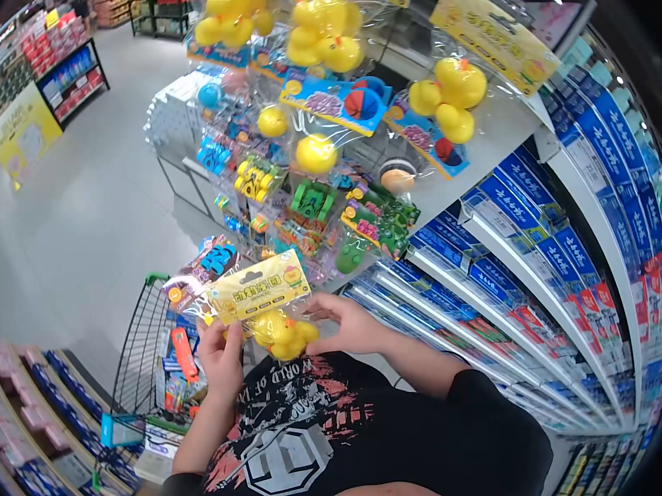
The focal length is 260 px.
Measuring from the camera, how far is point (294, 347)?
13.63 inches

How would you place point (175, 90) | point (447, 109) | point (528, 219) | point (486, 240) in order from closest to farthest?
point (447, 109)
point (528, 219)
point (486, 240)
point (175, 90)

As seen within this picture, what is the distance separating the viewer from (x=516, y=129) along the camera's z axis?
26.2 centimetres

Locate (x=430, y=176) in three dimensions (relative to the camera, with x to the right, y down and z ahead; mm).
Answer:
(169, -120, 396)

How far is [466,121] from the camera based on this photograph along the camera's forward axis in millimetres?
233

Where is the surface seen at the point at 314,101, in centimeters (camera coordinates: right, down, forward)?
(-1.8, -18.4, 28.0)

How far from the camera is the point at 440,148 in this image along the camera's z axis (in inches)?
11.69

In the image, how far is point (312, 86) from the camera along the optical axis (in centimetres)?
26.7

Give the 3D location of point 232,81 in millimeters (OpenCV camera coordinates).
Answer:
(-172, -304, 364)

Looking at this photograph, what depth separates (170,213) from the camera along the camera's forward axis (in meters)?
1.498

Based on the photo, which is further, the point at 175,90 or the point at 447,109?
the point at 175,90

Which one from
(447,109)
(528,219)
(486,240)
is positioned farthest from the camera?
(486,240)

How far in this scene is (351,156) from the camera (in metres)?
0.442

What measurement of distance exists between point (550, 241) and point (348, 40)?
1.652 feet

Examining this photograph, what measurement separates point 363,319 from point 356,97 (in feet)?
0.971

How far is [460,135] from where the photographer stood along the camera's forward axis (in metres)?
0.242

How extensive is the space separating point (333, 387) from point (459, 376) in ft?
0.682

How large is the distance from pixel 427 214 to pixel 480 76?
0.288 metres

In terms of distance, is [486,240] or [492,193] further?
[486,240]

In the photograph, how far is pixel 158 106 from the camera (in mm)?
693

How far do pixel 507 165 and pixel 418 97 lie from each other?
0.811 ft

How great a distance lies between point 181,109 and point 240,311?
0.729 m
